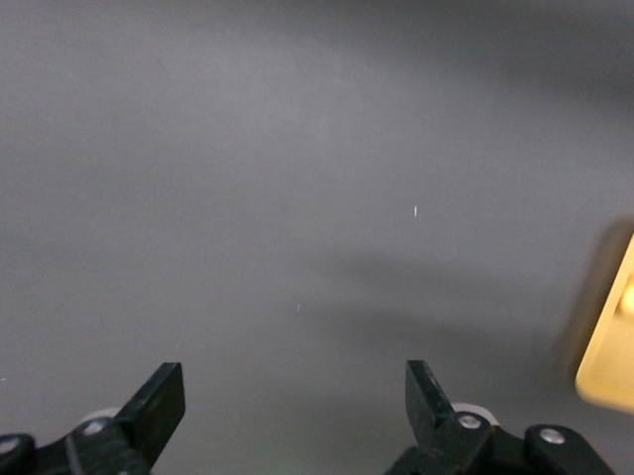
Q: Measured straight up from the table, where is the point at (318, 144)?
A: 0.0 cm
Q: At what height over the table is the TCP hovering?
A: 39.2 cm
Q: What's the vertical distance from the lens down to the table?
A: 53.8 cm
